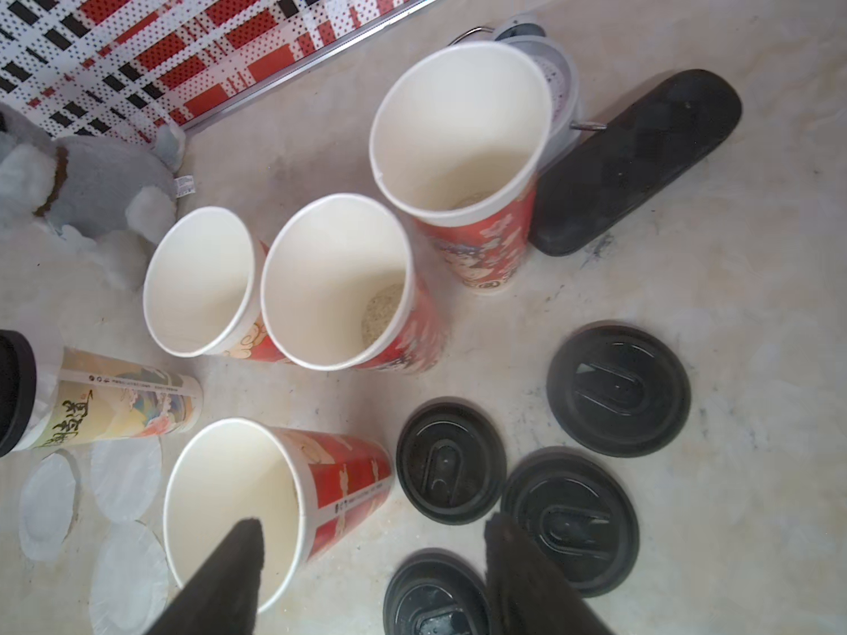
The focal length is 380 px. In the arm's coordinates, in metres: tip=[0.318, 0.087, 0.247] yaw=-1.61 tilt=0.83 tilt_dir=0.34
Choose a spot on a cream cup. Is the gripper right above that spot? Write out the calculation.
Cream cup: pixel (116, 399)
Going straight down, the gripper lands at: (479, 489)
Gap right in the picture ≈ -0.293 m
Gap up in the picture ≈ 0.066 m
Picture right, in the arm's axes = (cos(yaw), sin(yaw)) = (cos(-1.61), sin(-1.61)) = (-0.039, -0.999)
Picture up, in the arm's axes = (-sin(yaw), cos(yaw)) = (0.999, -0.039)
Move = gap right × picture right + gap up × picture up = -0.293 × (-0.039, -0.999) + 0.066 × (0.999, -0.039) = (0.077, 0.290) m
Target = tip + move = (0.318, 0.087) + (0.077, 0.290) = (0.395, 0.377) m
Length of the move = √(0.077² + 0.290²) = 0.300 m
Lined up (within 0.02 m)? 0.300 ≥ 0.02, so no
